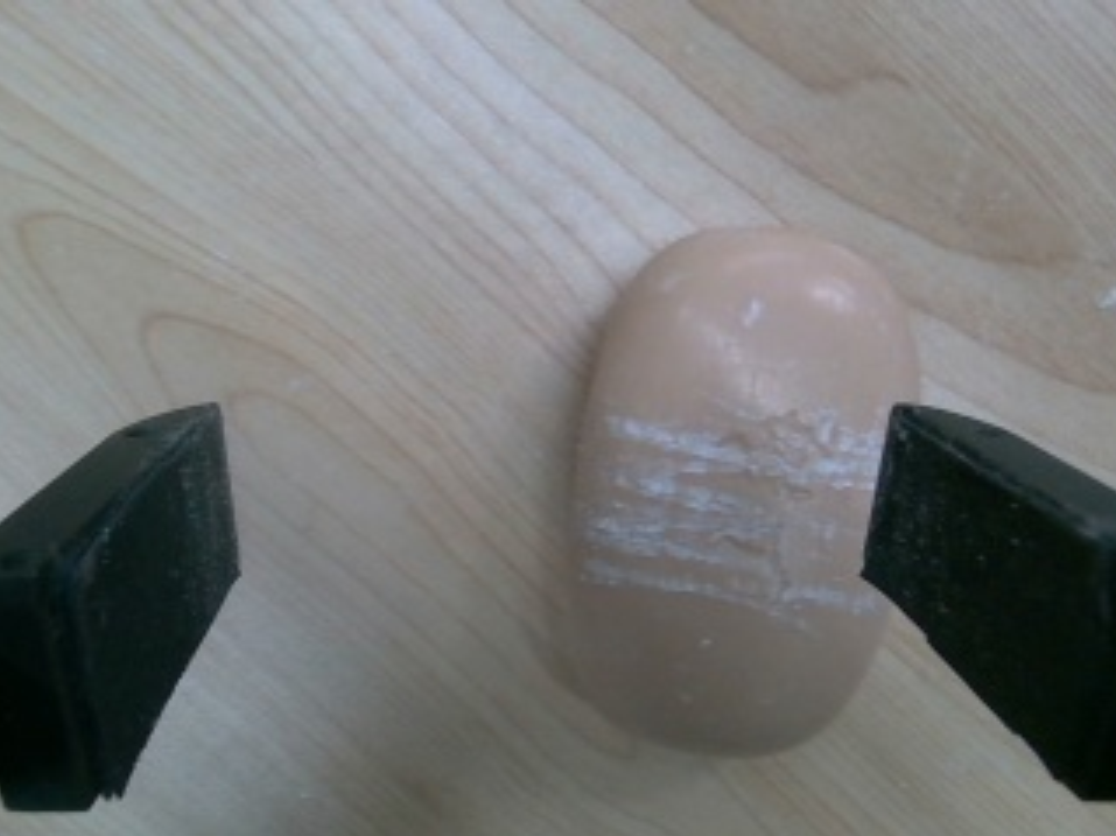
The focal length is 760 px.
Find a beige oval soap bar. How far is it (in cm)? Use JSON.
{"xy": [753, 372], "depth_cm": 12.2}
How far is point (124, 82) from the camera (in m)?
0.14
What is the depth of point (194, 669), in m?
0.15
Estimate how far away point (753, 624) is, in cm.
12.4
